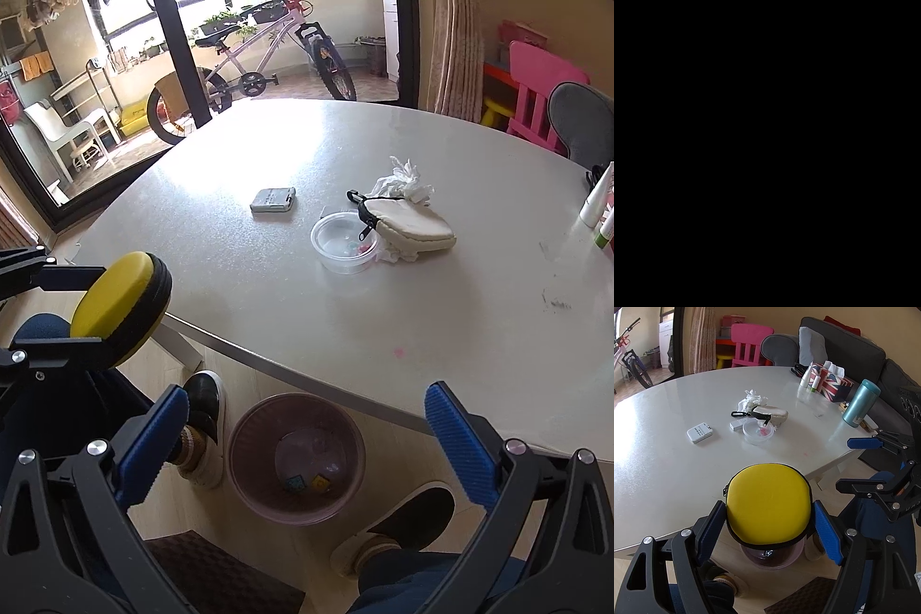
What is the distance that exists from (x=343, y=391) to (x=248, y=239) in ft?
0.592

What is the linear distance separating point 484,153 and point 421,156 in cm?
12.0

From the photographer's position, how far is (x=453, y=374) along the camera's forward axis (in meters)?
0.190

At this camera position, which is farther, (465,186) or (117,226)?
(117,226)

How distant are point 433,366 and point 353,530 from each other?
507mm

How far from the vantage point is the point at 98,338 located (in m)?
0.111

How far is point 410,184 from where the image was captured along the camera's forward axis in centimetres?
25.1

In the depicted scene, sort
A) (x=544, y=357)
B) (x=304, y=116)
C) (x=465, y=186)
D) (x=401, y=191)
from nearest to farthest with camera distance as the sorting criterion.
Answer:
(x=544, y=357) < (x=401, y=191) < (x=465, y=186) < (x=304, y=116)

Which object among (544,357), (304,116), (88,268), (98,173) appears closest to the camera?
(88,268)

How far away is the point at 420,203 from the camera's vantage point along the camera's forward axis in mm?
260

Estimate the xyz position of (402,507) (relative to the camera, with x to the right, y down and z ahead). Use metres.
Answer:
(0.192, 0.401, 0.459)

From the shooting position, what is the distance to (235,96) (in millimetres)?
1261

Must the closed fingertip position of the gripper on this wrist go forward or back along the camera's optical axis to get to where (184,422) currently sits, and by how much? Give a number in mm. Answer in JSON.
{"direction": "back", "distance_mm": 28}

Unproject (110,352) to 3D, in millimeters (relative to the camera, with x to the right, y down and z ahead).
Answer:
(-94, 22, 115)

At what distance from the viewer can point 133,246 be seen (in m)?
0.321

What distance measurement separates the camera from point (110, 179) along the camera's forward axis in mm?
1205

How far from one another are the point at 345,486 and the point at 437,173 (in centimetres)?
53.3

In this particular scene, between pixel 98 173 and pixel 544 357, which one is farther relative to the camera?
pixel 98 173

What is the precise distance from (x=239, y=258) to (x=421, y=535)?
586mm

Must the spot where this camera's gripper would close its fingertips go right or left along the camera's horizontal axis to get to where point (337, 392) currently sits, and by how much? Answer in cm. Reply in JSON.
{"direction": "right", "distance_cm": 2.2}

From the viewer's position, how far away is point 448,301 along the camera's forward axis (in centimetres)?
22.2

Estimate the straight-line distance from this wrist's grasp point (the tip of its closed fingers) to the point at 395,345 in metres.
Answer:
0.105

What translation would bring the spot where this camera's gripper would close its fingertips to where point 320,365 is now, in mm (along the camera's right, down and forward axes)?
(10, 6, 80)

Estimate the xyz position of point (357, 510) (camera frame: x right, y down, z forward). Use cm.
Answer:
(10.8, 42.9, 49.4)

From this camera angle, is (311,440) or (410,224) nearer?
(410,224)

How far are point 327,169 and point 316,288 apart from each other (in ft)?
0.624

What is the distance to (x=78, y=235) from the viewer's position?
3.970ft
